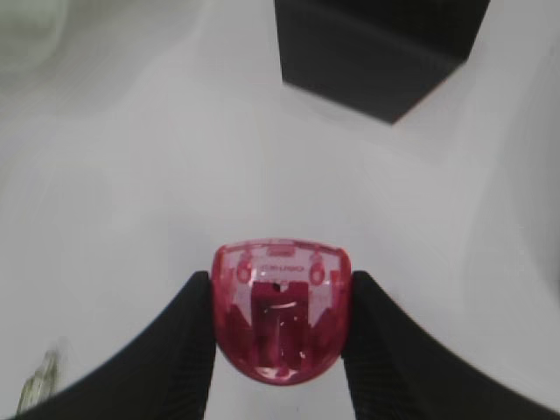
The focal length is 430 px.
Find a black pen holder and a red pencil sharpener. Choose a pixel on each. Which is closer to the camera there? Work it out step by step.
Black pen holder: at (376, 52), depth ≈ 17.7 cm
Red pencil sharpener: at (282, 306), depth ≈ 11.0 cm
Compare the depths: 11.0 < 17.7
Closer: red pencil sharpener
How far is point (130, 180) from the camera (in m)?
0.254
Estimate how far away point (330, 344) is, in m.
0.113
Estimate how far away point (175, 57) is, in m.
0.251
